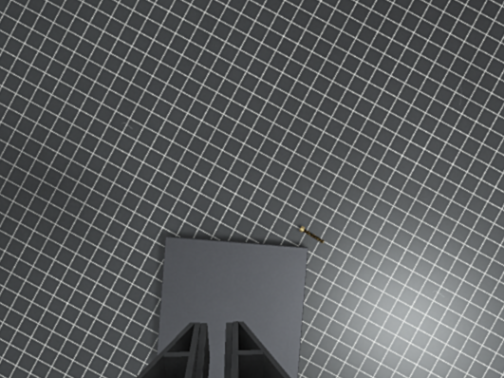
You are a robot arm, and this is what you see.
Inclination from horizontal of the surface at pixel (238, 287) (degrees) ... 0 degrees
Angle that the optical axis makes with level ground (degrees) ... 87 degrees
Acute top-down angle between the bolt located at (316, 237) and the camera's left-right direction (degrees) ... 31 degrees
